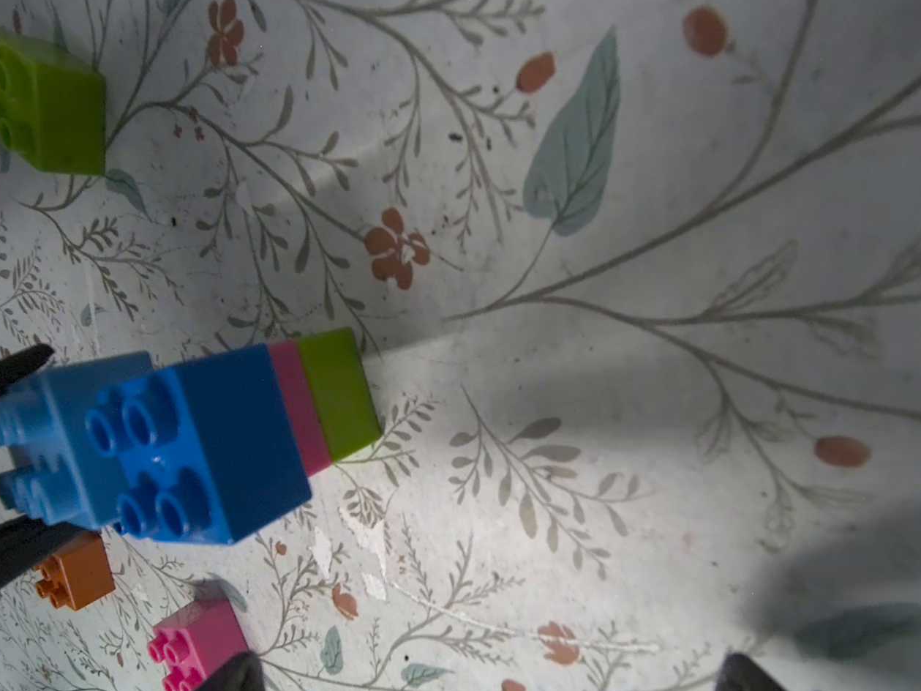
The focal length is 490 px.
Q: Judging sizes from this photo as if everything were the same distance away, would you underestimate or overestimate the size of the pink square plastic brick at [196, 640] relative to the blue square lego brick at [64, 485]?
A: underestimate
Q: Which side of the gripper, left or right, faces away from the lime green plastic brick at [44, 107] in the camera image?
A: right
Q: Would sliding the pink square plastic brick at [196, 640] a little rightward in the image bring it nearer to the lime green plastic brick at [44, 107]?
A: no
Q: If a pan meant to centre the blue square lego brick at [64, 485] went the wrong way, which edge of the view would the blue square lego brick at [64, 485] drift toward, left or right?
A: left
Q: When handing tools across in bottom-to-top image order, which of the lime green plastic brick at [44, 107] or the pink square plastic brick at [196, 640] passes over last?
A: the lime green plastic brick
